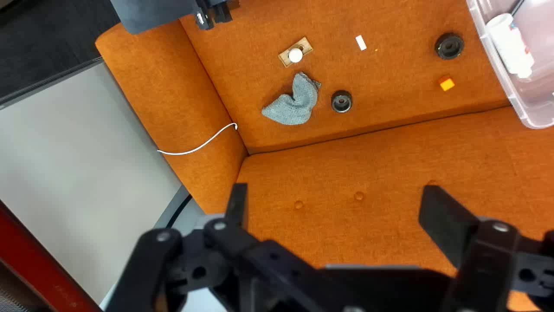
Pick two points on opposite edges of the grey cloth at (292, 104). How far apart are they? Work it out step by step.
Real span ≈ 16.5 cm
Edges: (277, 121), (316, 81)
Span in the image = √((316 - 277)² + (121 - 81)²) = 56 px
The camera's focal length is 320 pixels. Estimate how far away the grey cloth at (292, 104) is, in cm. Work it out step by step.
Distance = focal length × real span / span in the image = 320 × 16.5 / 56 = 94.3 cm
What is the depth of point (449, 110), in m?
0.916
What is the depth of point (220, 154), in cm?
104.1
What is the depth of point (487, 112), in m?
0.870
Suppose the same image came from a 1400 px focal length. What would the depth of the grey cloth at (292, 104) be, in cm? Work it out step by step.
Distance = focal length × real span / span in the image = 1400 × 16.5 / 56 = 412.5 cm
